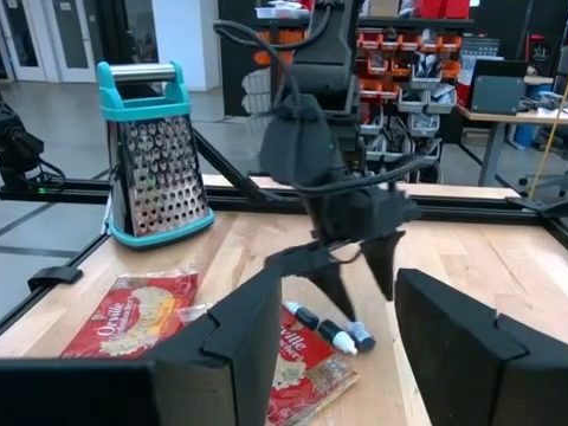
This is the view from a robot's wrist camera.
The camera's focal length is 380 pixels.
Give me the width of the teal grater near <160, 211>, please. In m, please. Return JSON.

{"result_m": 0.12}

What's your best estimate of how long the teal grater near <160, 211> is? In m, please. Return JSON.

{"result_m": 0.26}

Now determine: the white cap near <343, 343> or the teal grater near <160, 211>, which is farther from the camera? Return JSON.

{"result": "teal grater"}

